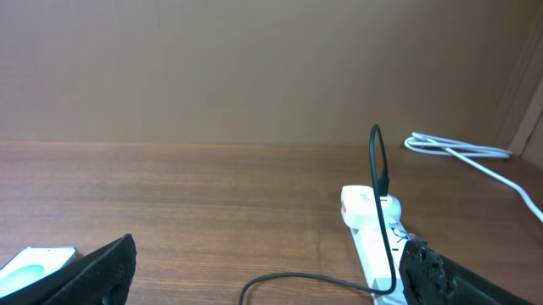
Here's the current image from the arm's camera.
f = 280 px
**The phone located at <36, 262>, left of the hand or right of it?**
Left.

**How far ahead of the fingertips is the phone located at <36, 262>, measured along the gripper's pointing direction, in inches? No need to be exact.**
6 inches.

